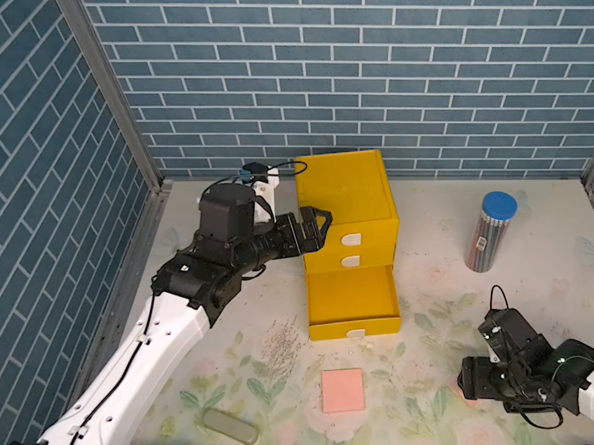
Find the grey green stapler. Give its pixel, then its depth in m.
(229, 425), 0.806 m
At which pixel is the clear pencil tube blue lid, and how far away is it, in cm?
(499, 206), 91.9 cm
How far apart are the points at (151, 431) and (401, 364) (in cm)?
48.0
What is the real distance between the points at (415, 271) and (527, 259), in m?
0.266
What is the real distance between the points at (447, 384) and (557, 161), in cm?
70.1
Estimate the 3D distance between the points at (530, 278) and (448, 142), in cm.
39.5
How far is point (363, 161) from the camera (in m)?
0.960
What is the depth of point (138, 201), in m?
1.197
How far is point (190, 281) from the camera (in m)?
0.524
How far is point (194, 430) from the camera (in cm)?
83.3
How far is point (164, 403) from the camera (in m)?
0.859
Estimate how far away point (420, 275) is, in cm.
104.9
